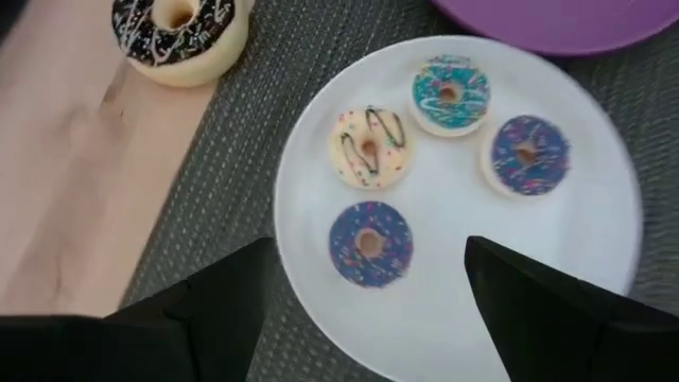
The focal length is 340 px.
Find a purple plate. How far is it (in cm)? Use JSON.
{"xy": [550, 27], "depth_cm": 21.6}
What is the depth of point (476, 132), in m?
0.207
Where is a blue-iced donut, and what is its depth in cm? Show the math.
Location: (371, 238)
Opposite edges: (371, 202), (371, 287)
Size in the image = 287 - 202 = 85 px
True size ~ 4.7 cm
Depth = focal length * true size / size in the image = 340 * 4.7 / 85 = 18.8 cm
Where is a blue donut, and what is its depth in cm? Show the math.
Location: (534, 178)
Opposite edges: (530, 116), (530, 195)
Size in the image = 195 - 116 = 79 px
True size ~ 4.6 cm
Depth = focal length * true size / size in the image = 340 * 4.6 / 79 = 19.8 cm
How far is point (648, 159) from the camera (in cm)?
20.9
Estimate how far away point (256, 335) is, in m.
0.091
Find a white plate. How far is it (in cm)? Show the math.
Location: (408, 328)
Opposite edges: (309, 312), (592, 101)
Size in the image = sqrt((592 - 309)**2 + (312 - 101)**2) = 353 px
True size ~ 19.7 cm
Depth = focal length * true size / size in the image = 340 * 19.7 / 353 = 19.0 cm
